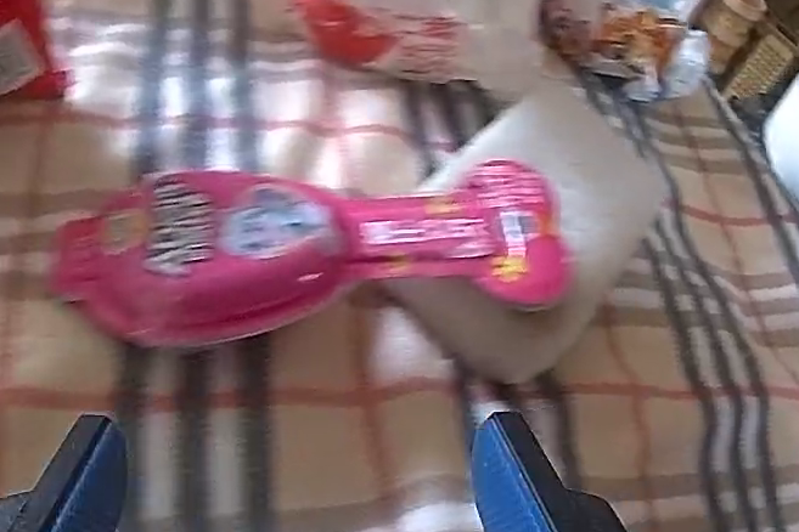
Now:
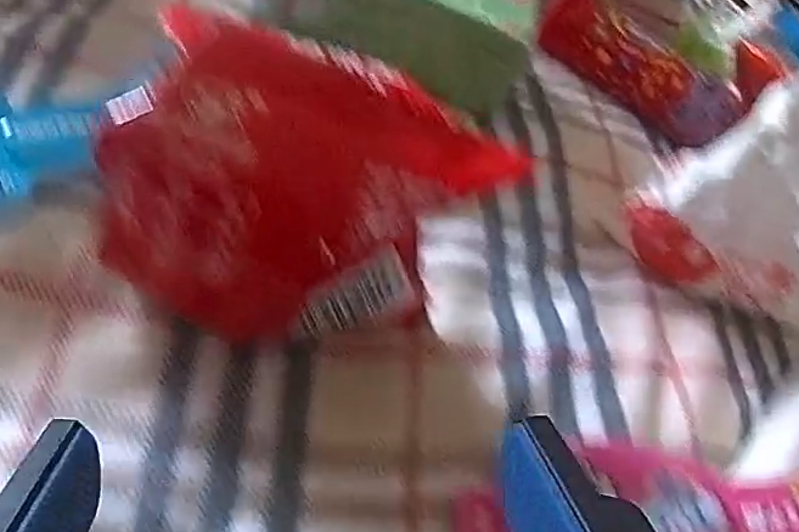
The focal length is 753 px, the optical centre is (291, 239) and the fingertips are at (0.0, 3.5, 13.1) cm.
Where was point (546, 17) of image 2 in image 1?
out of view
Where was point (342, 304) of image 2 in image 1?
out of view
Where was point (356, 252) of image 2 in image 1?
out of view
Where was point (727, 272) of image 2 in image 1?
[395, 37]
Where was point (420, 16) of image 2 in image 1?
out of view
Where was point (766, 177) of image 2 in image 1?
out of view
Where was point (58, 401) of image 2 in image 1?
out of view
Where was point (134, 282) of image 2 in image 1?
out of view
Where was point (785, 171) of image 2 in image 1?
out of view
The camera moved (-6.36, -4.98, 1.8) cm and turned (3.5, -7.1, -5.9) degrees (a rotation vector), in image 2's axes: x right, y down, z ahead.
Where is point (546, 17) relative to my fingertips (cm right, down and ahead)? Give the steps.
In image 1: out of view, so can't triangulate
Depth by eye ≈ 27.7 cm
Right of the camera ≈ 10.1 cm
Down from the camera ≈ -8.8 cm
Offset = (right, down, depth) − fingertips = (10.1, -8.8, 27.7) − (0.0, 3.5, 13.1) = (10.1, -12.3, 14.6) cm
Would closing now pinch that exact spot? no
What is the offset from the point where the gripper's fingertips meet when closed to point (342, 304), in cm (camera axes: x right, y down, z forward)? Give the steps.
In image 1: out of view, so can't triangulate
Depth by eye ≈ 16.1 cm
Right of the camera = (x − centre x) × depth ÷ focal length = (342 − 291) × 16.1 ÷ 753 = 1.1 cm
Down from the camera = (y − centre y) × depth ÷ focal length = (304 − 239) × 16.1 ÷ 753 = 1.4 cm
Offset = (right, down, depth) − fingertips = (1.1, 1.4, 16.1) − (0.0, 3.5, 13.1) = (1.1, -2.1, 3.0) cm
Would closing now pinch that exact spot? no
